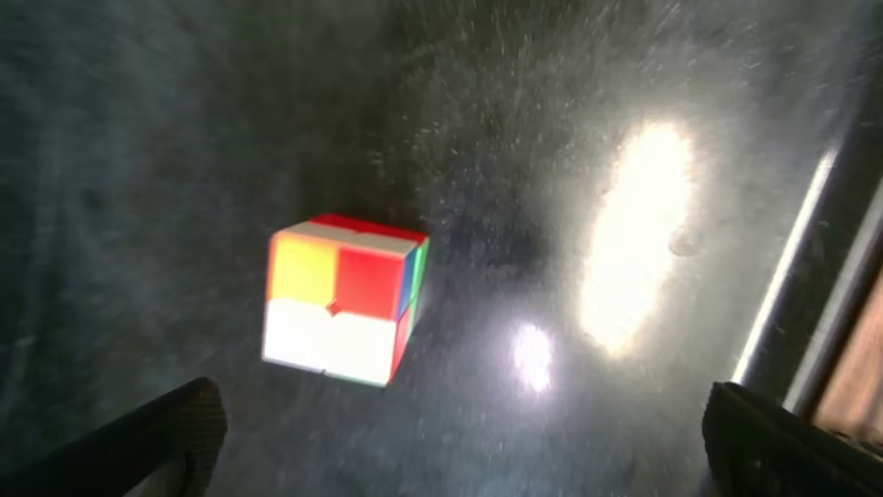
1. Give the depth of the cube relative to the camera.
Options: 29.9 cm | 100.1 cm | 54.7 cm | 16.4 cm
16.4 cm
2. Is the target, the cube, left or right of where the fingers are?
Options: right | left
left
